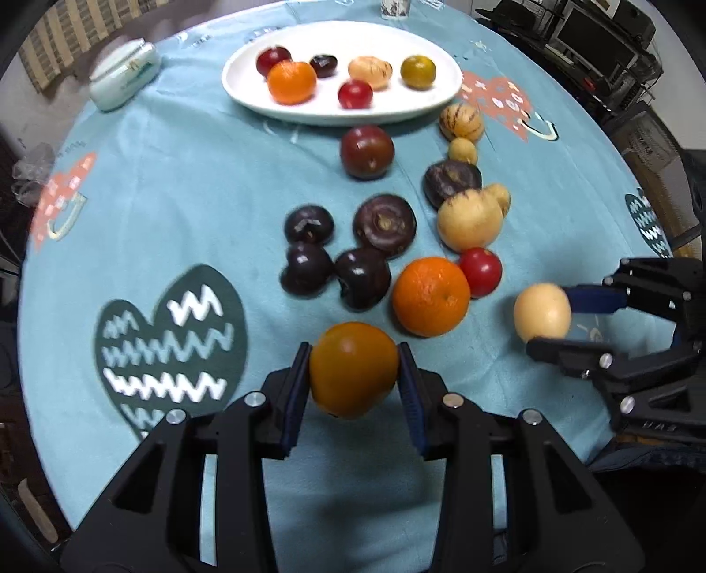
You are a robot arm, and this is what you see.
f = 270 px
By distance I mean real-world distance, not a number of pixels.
the spot at pixel (260, 363)–the spot at pixel (530, 336) distance: 15 cm
distance from camera to the spot at pixel (323, 208): 17 cm
more remote of the spot at pixel (333, 202) and the spot at pixel (453, 319): the spot at pixel (333, 202)
lens-to-spot at pixel (242, 343) distance: 15 cm
front-most of the spot at pixel (530, 336), the spot at pixel (260, 363): the spot at pixel (530, 336)
depth at the spot at pixel (297, 265): 15 cm
Euclidean the spot at pixel (333, 202)–the spot at pixel (297, 265): 6 cm
direct distance the spot at pixel (323, 208)–the spot at pixel (453, 319): 10 cm
